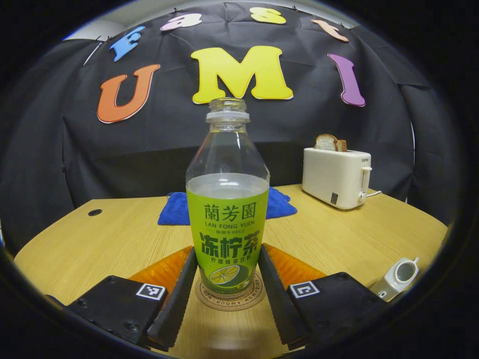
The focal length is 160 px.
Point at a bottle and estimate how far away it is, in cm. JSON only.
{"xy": [226, 173], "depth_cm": 9.1}
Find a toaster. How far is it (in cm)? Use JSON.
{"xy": [337, 170], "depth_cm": 29.9}
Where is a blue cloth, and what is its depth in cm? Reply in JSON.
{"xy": [173, 216], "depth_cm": 34.5}
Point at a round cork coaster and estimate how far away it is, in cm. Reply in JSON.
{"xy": [251, 295], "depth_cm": 12.5}
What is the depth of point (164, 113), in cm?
44.7
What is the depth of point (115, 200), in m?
0.468
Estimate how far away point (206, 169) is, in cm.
9.4
